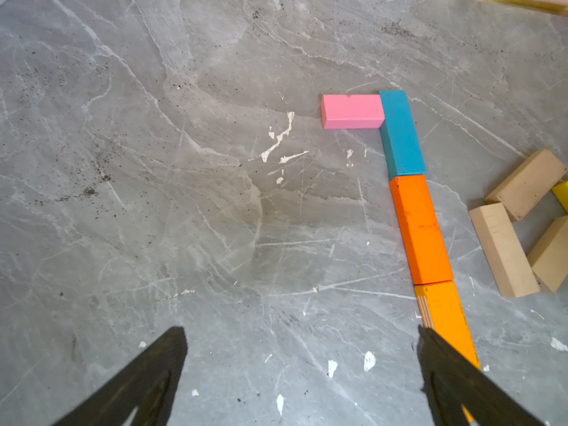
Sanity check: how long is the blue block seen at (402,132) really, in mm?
89 mm
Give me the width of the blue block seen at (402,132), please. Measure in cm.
3 cm
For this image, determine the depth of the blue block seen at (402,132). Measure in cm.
23 cm
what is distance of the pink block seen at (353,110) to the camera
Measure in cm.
24 cm
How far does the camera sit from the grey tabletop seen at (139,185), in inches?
8 in
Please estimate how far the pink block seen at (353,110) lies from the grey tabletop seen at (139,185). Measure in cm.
21 cm
